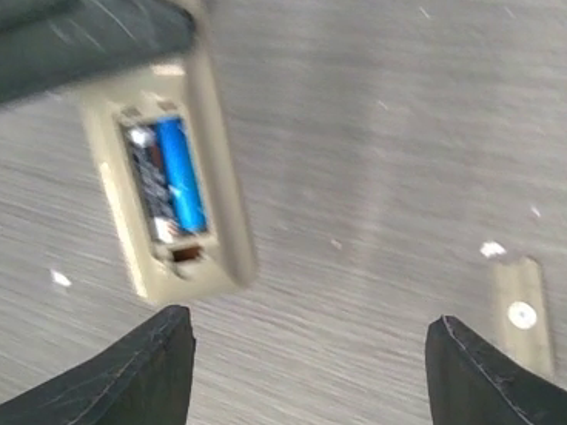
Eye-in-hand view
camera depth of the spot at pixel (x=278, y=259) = 374 millimeters
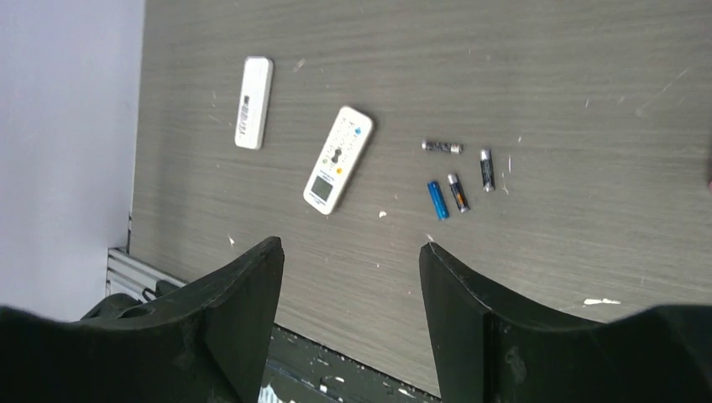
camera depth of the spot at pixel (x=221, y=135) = 597 millimeters
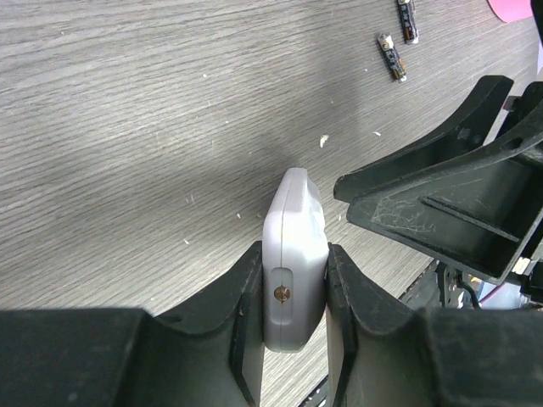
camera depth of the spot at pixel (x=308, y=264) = 111 millimeters
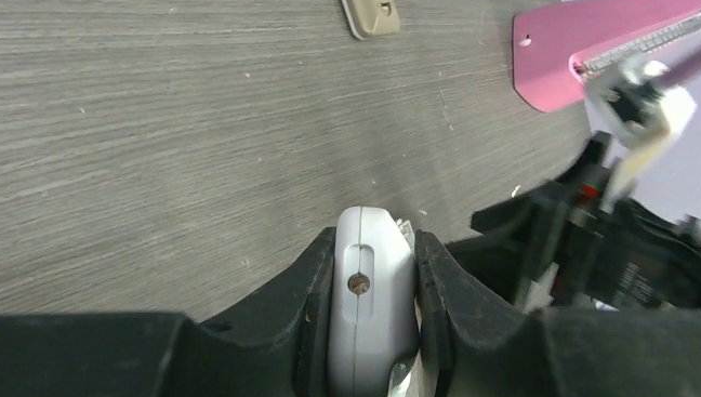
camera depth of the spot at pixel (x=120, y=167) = 238 millimeters
